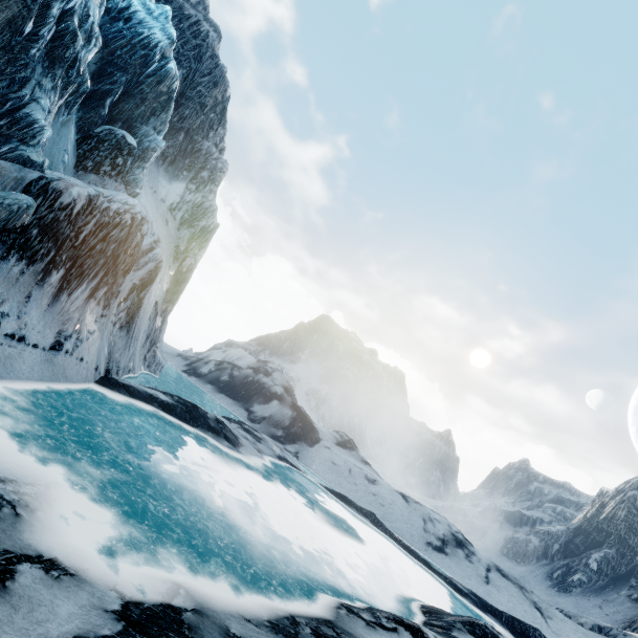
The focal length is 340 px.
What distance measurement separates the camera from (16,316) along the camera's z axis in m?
8.69

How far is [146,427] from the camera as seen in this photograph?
1241 centimetres

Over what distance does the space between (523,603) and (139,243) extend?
33.3m

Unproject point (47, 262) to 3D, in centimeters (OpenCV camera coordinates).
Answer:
(-770, -161, 952)

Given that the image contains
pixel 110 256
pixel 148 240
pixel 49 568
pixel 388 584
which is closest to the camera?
pixel 49 568

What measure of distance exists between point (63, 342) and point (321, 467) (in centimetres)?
2408

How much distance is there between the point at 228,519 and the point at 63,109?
13279mm

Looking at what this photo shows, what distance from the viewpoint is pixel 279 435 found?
3099 cm

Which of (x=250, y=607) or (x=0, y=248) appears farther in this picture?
(x=0, y=248)

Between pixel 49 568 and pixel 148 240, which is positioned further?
pixel 148 240

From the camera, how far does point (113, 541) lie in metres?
5.67

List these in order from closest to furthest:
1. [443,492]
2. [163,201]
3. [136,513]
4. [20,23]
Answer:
[136,513] → [20,23] → [163,201] → [443,492]

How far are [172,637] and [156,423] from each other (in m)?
10.9

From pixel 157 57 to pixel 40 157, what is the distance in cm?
709

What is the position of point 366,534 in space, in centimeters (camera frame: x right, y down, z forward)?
(269, 1230, 1929)

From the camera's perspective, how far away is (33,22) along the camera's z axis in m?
8.40

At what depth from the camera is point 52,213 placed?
921 cm

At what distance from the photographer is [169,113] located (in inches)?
558

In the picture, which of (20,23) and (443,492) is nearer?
(20,23)

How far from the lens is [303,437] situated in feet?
105

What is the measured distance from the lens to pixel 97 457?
804cm

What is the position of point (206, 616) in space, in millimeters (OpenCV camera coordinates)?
(-1616, 4286, 4902)

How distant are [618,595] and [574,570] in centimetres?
471
